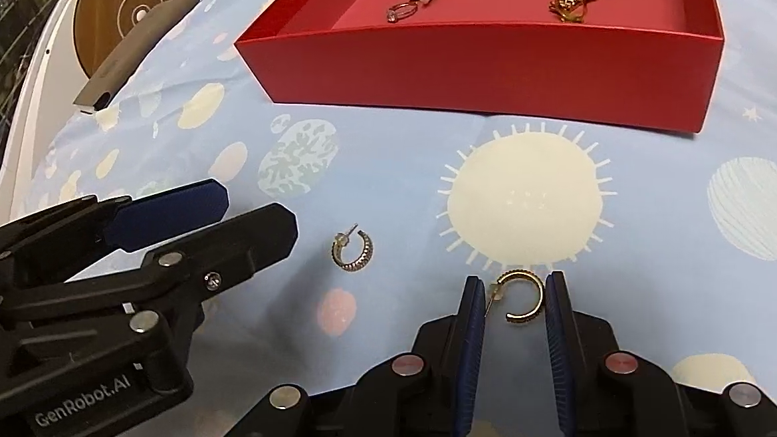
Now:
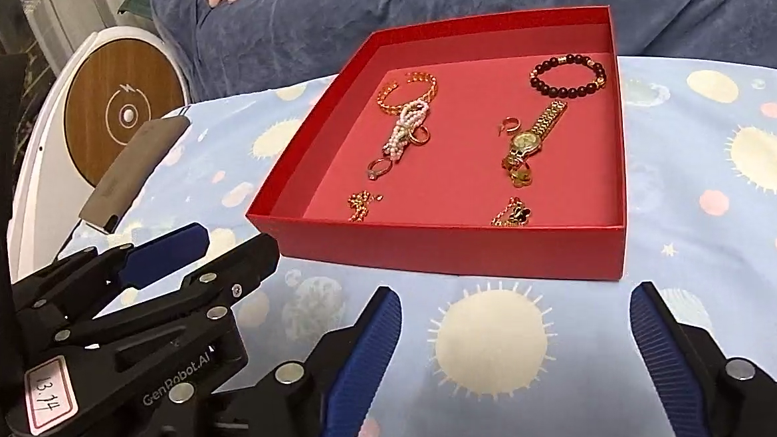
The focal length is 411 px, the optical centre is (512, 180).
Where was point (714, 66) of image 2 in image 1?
out of view
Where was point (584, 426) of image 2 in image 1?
[650, 323]
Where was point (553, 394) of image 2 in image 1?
[608, 272]
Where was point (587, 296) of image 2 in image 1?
[657, 149]
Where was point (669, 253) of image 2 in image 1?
[752, 118]
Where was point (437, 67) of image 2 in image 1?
out of view
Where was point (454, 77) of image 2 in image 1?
out of view
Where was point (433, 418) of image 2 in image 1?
[434, 296]
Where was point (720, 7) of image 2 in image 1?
out of view
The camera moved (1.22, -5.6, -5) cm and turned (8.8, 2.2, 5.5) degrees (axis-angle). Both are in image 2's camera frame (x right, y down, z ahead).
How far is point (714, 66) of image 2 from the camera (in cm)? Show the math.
Same point in image 1: out of view, so can't triangulate
Estimated depth ≈ 33.7 cm
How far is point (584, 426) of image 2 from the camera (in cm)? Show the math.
Same point in image 1: (650, 323)
Lens distortion: too large to triangulate
Estimated depth ≈ 16.9 cm
